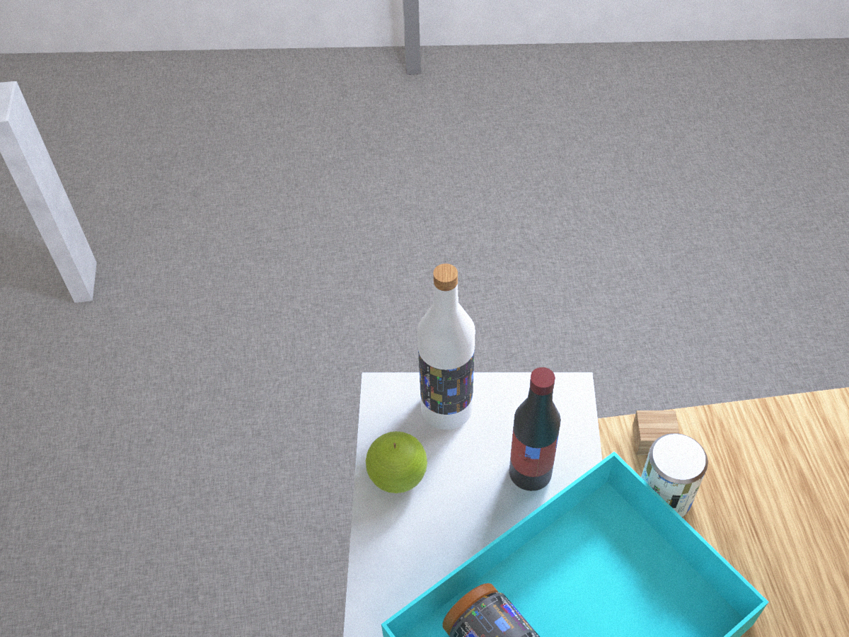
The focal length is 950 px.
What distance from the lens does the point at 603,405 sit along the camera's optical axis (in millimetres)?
2418

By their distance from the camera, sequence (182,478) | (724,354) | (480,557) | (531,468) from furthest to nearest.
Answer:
1. (724,354)
2. (182,478)
3. (531,468)
4. (480,557)

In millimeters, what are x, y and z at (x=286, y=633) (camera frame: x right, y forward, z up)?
(-301, 2072, -689)

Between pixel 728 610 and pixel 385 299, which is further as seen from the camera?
pixel 385 299

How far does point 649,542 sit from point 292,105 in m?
2.304

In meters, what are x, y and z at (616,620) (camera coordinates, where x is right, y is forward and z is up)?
(0.241, 1.188, -0.378)

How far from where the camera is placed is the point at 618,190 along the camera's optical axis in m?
2.899

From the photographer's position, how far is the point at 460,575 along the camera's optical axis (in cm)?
117.3

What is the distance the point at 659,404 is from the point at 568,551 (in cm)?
124.3

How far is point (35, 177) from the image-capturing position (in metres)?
2.309

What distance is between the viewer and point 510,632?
109.6 cm

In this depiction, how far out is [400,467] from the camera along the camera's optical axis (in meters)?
1.254

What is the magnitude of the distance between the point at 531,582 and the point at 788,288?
1.723 metres

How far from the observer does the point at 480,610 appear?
1112 mm

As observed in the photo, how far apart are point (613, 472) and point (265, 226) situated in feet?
5.865

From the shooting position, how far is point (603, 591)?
3.976 feet

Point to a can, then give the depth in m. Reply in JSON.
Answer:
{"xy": [676, 470], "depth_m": 1.197}

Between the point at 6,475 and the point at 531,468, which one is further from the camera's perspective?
the point at 6,475

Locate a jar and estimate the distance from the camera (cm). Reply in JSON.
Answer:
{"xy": [486, 616], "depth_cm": 110.8}
